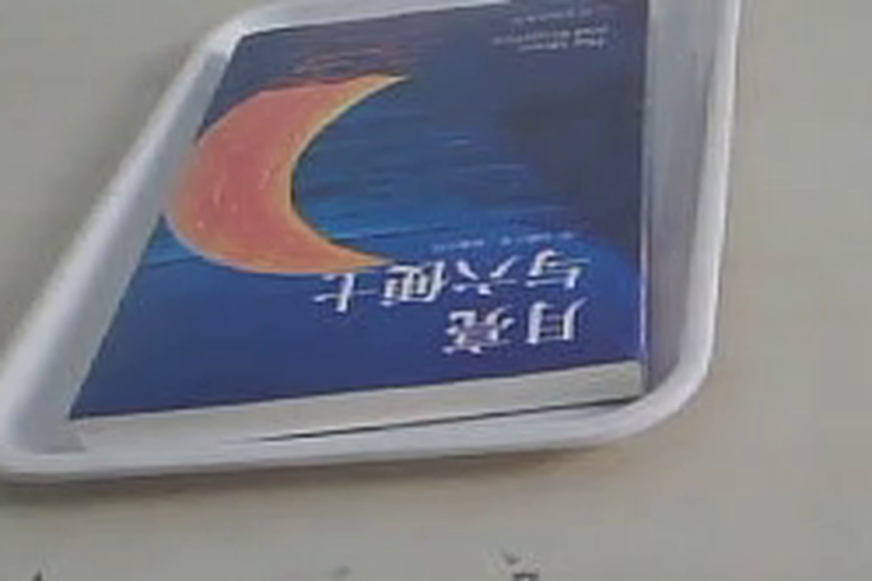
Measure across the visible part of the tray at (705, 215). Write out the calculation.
True size ~ 19.5 cm
Opposite edges: (72, 242), (725, 196)
Apparent size = sqrt((725 - 72)**2 + (242 - 196)**2) = 655 px
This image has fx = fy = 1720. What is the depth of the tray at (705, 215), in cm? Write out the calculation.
Depth = focal length * true size / apparent size = 1720 * 19.5 / 655 = 51.2 cm
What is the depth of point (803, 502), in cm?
38.6
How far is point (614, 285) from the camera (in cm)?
45.3
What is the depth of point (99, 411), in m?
0.441
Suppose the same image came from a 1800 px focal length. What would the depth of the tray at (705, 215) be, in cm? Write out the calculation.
Depth = focal length * true size / apparent size = 1800 * 19.5 / 655 = 53.6 cm
